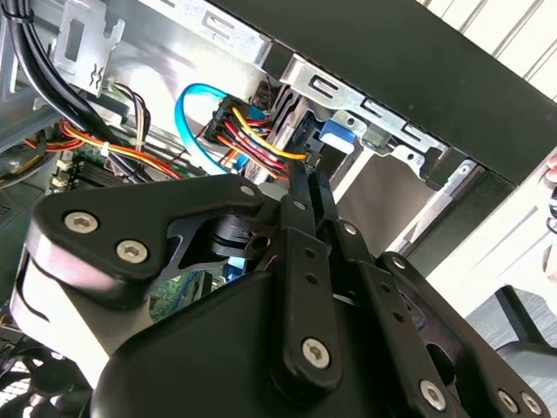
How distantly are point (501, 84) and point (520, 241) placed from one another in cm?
33.8

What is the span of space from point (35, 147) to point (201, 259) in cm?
23.4

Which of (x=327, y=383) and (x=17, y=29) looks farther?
(x=17, y=29)

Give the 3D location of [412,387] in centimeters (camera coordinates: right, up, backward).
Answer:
(2.5, -3.4, -6.4)

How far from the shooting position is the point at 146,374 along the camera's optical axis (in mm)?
55

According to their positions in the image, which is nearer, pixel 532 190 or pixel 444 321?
pixel 444 321

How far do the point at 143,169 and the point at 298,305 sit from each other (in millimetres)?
225

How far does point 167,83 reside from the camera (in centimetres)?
30.0

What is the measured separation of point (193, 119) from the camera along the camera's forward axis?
0.317 m

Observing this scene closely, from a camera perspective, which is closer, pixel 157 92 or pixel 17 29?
pixel 17 29

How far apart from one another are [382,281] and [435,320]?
2.0cm

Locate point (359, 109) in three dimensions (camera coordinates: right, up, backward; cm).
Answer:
(3.4, 4.1, -14.5)

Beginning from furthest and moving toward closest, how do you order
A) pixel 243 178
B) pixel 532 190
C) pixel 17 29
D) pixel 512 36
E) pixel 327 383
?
1. pixel 532 190
2. pixel 512 36
3. pixel 17 29
4. pixel 243 178
5. pixel 327 383

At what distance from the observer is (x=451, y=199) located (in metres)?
0.168

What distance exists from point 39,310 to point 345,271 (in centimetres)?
8.0

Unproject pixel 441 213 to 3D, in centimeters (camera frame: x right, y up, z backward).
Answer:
(8.2, -0.3, -17.1)

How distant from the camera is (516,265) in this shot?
1.372 feet

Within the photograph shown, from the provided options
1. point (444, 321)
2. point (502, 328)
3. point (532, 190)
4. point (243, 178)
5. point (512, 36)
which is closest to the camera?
point (444, 321)

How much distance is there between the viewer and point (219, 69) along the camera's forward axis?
0.294 m

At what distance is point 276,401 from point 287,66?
117 millimetres

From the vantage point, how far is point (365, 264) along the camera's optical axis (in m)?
0.102

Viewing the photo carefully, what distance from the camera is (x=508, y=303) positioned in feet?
2.635

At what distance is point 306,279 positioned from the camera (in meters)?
0.085
